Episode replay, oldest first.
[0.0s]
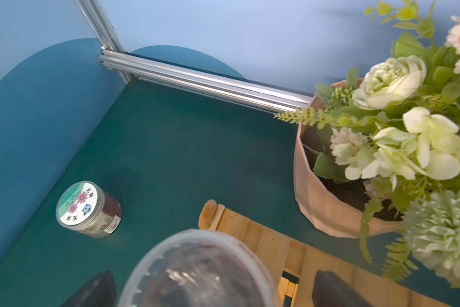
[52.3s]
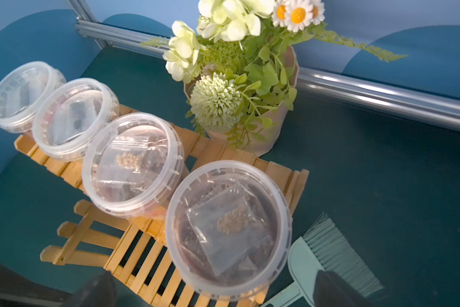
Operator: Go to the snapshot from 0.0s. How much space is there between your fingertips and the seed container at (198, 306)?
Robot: 0.8 cm
